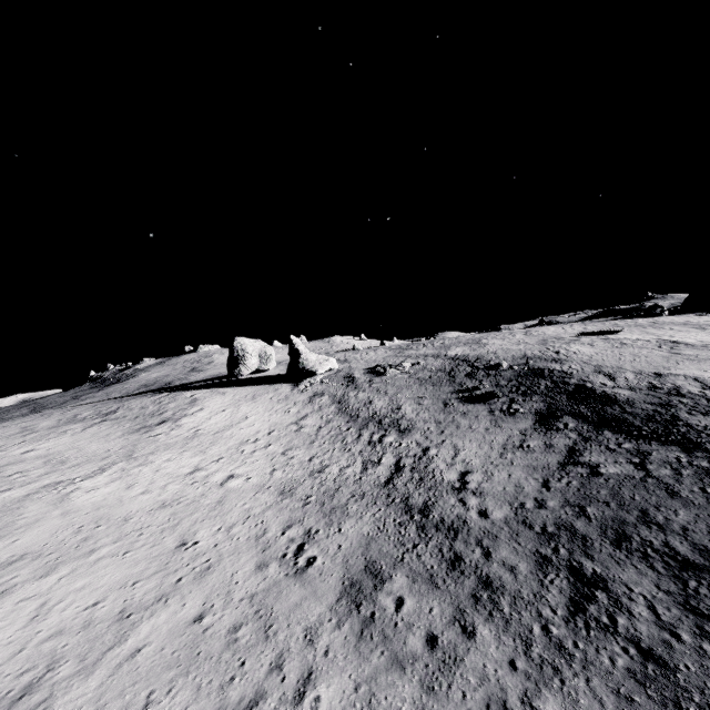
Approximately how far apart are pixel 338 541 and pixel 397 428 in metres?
15.1

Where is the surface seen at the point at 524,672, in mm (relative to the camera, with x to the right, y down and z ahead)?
(3943, 7407, 8273)

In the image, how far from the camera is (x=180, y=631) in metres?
11.1

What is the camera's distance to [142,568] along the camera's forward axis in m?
14.6

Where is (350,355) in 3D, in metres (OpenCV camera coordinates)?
(-0.87, 0.10, 62.22)

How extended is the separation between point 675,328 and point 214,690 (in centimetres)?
6611

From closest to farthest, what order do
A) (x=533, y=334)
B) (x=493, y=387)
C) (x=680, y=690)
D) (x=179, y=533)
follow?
(x=680, y=690), (x=179, y=533), (x=493, y=387), (x=533, y=334)

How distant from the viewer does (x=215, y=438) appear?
30953mm

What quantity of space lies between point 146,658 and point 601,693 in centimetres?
1151

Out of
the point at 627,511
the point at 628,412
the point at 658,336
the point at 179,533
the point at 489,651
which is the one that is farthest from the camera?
the point at 658,336

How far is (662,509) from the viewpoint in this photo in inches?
537

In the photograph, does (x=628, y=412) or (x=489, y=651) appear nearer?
(x=489, y=651)

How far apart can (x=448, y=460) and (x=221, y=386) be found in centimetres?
3628

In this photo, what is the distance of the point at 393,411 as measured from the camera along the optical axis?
34.0 meters

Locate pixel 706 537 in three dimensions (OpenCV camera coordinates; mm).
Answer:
(11575, 6016, 11703)

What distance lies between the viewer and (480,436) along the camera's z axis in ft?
84.2

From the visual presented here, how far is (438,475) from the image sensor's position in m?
21.2

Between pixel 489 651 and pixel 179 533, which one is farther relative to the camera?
pixel 179 533

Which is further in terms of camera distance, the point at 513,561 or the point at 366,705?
the point at 513,561

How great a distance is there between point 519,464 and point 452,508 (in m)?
5.95

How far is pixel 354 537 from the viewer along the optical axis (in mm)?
15938

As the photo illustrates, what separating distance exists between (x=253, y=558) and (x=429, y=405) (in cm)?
2242

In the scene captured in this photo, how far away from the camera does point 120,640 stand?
35.4 ft
